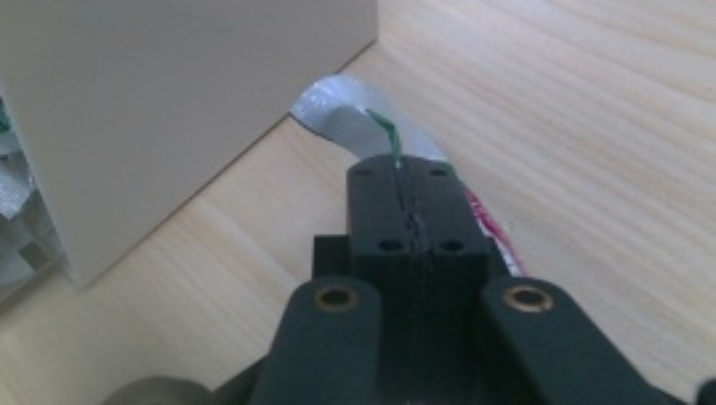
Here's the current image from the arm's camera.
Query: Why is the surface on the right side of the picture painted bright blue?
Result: It isn't blue; it is a pale, light-brown wood-grain surface.
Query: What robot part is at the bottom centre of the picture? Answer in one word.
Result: Gripper
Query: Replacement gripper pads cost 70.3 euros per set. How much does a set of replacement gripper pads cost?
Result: 70.3 euros
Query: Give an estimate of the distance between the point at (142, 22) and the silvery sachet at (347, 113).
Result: ~5.2 centimeters.
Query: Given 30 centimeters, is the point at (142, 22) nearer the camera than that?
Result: Yes.
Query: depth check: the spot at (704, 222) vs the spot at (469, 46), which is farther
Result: The spot at (469, 46).
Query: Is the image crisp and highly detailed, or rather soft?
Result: The image is rather soft and grainy, without crisp detail.
